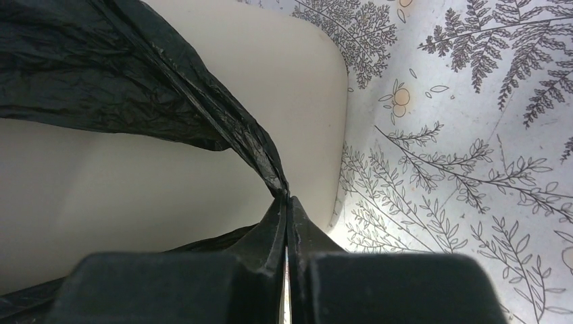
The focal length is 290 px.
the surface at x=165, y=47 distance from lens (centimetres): 12.1
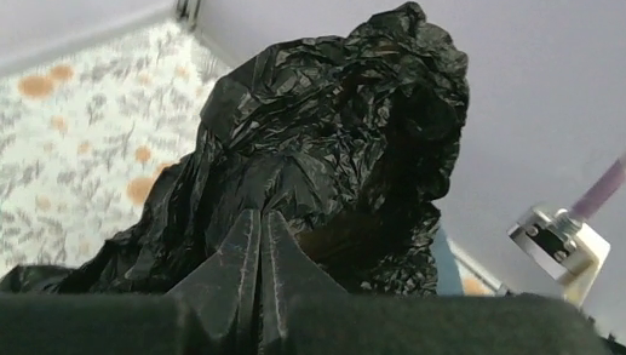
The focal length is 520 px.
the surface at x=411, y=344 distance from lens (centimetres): 3.3
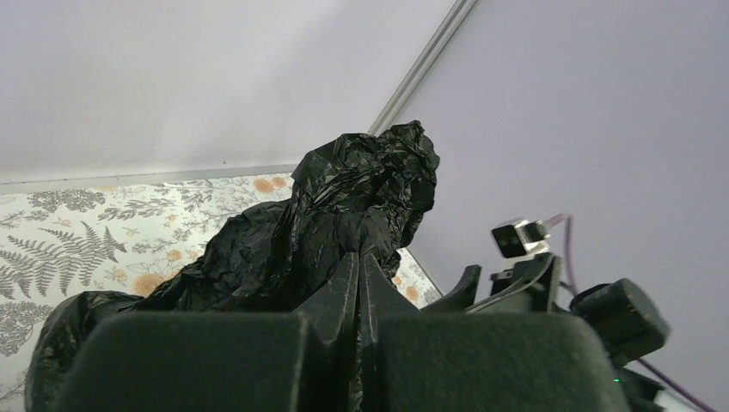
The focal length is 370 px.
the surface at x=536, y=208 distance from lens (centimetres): 70.9
